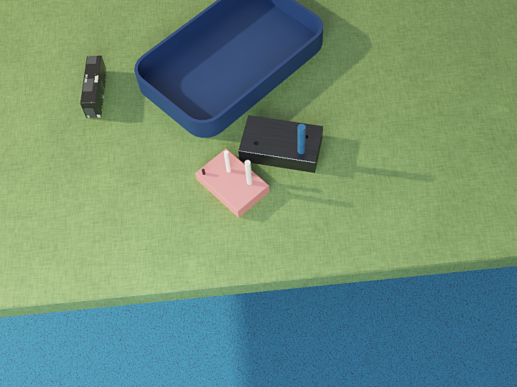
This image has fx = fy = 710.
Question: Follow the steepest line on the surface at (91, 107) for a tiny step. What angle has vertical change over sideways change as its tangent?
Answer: about 90 deg

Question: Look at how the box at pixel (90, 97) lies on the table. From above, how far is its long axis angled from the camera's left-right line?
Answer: about 89 deg

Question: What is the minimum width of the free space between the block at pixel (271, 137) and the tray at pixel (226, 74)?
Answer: about 0.021m

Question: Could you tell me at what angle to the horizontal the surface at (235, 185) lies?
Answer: about 0 deg

